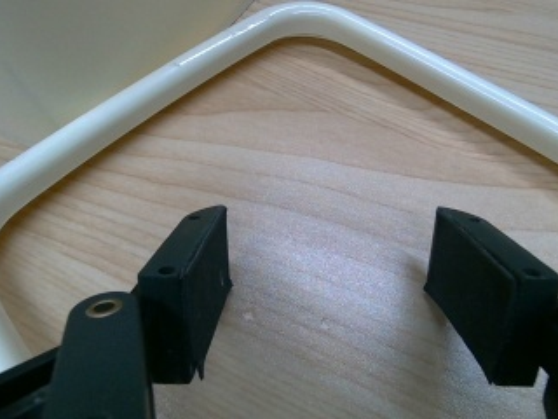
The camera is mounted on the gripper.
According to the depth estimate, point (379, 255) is 11.0 cm from the camera.
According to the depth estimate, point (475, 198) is 11.9 cm from the camera.
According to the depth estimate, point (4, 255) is 11.6 cm from the camera.
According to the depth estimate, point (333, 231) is 11.5 cm from the camera.
